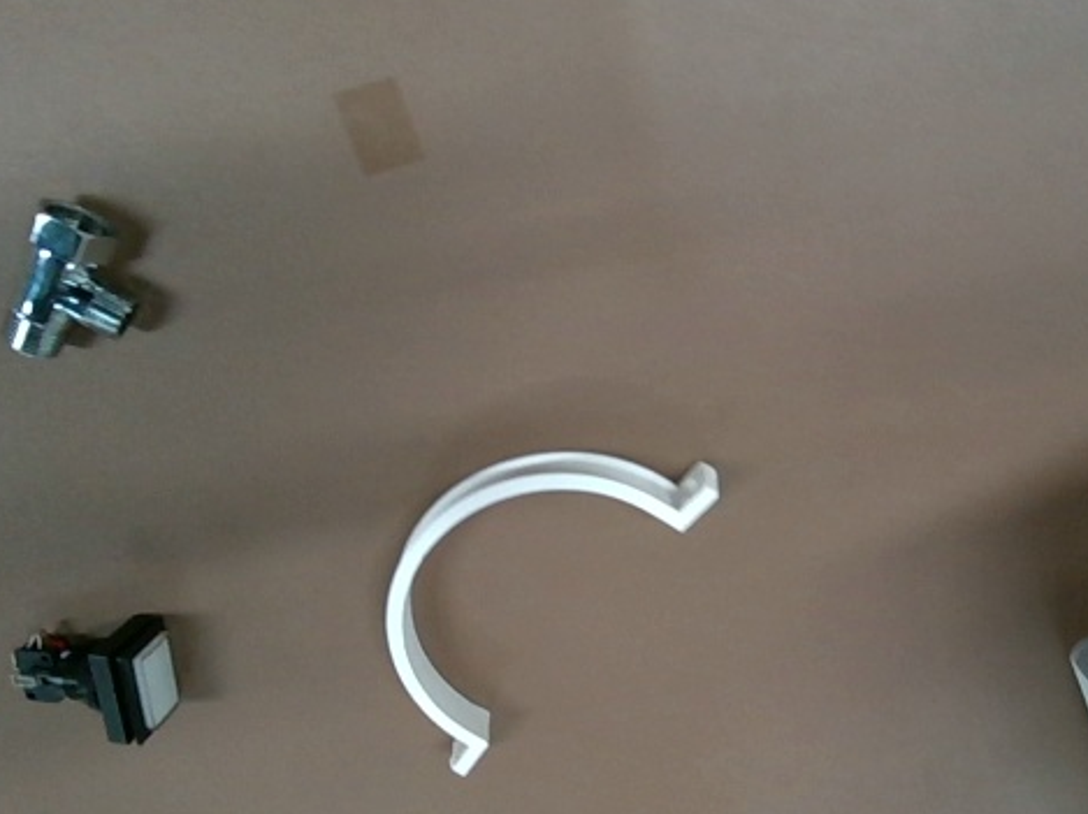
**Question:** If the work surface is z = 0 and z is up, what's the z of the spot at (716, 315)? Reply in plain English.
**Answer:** Relative to the work surface, the height of the spot at (716, 315) is 0.0 cm.

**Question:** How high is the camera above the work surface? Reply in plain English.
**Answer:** The camera is 37.4 cm above the work surface.

